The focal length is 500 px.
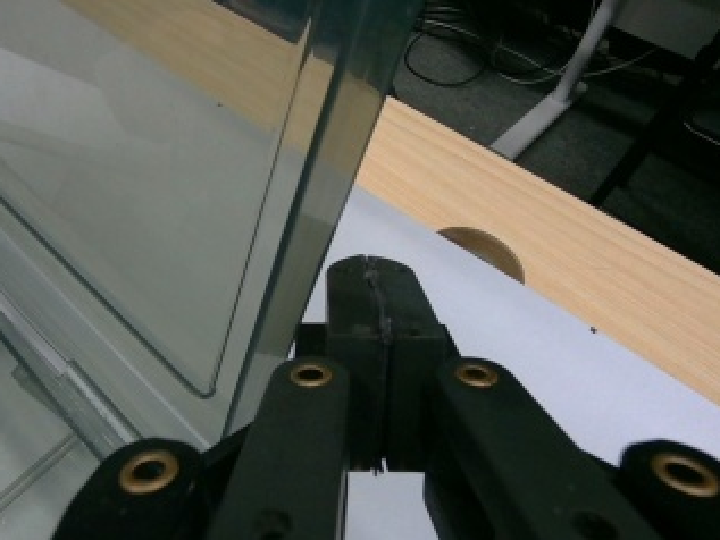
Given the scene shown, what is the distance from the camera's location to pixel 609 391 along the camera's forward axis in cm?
17.7

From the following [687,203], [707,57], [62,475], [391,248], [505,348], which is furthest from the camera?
[687,203]

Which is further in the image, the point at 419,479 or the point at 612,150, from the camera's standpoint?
the point at 612,150

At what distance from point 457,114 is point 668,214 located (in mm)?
583

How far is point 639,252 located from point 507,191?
0.071 meters

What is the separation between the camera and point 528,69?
155.9 centimetres

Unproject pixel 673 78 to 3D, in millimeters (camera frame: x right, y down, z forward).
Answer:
(973, -599, 1602)

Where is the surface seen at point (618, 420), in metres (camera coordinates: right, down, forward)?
(0.086, 0.051, 0.171)

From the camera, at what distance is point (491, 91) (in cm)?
146.8

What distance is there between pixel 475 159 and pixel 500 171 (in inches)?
0.60

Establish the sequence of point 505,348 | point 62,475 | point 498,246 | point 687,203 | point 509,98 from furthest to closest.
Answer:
1. point 509,98
2. point 687,203
3. point 498,246
4. point 505,348
5. point 62,475

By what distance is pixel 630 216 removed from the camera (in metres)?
1.244

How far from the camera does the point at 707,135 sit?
0.759 m

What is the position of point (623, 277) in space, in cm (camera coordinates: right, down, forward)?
(12.6, 0.4, 24.7)

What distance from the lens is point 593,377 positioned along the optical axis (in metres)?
0.179

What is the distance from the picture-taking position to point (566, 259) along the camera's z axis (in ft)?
0.817

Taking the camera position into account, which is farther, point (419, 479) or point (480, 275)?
point (480, 275)

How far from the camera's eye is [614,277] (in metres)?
0.246

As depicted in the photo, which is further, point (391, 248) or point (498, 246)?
point (498, 246)

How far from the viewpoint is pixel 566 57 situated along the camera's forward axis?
162.3 cm

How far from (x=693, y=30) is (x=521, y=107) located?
40.8 centimetres

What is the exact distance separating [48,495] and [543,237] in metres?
0.232

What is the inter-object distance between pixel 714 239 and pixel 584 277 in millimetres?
1248
